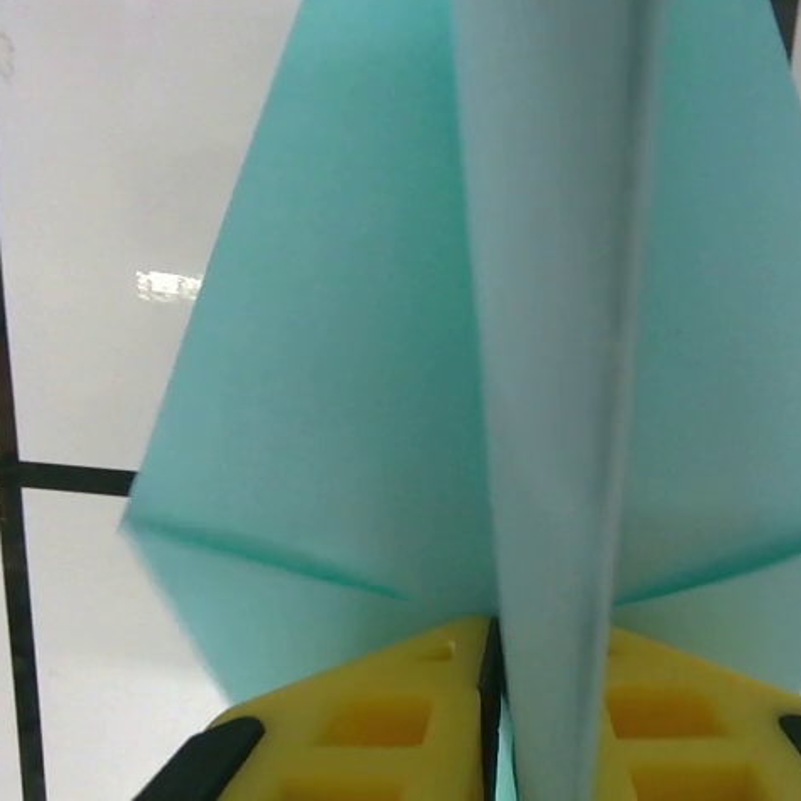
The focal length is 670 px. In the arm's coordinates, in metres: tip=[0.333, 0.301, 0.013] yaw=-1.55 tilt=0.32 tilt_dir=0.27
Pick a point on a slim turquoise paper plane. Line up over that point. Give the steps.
Slim turquoise paper plane: at (343, 380)
Going straight down, the gripper lands at: (516, 649)
Error right in the picture ≈ -0.022 m
Error up in the picture ≈ 0.037 m
Picture right, in the arm's axes = (cos(yaw), sin(yaw)) = (cos(-1.55), sin(-1.55)) = (0.021, -1.000)
Picture up, in the arm's axes = (-sin(yaw), cos(yaw)) = (1.000, 0.021)
Move = error right * picture right + error up * picture up = -0.022 * (0.021, -1.000) + 0.037 * (1.000, 0.021) = (0.037, 0.023) m
New position = tip + move = (0.333, 0.301) + (0.037, 0.023) = (0.370, 0.324) m
Distance to move = sqrt(0.037^2 + 0.023^2) = 0.044 m
Lined up to begin with (within 0.02 m)? 0.044 >= 0.02, so no
